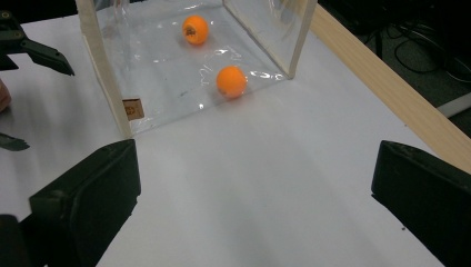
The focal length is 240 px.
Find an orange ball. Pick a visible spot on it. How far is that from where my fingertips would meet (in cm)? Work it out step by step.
Where the fingertips would meet: at (254, 147), depth ≈ 11.2 cm
Orange ball: at (194, 29), depth ≈ 35.7 cm
Forward = object depth − fingertip depth = 35.7 − 11.2 = 24.5 cm
Right of the fingertips ≈ -6.8 cm
Down from the fingertips ≈ -16.0 cm
Total distance = √(forward² + right² + down²) = √(24.5² + (-6.8)² + (-16.0)²) = 30.0 cm
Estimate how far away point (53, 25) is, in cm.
37.5
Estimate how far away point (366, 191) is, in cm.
27.9
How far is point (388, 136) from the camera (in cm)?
32.2
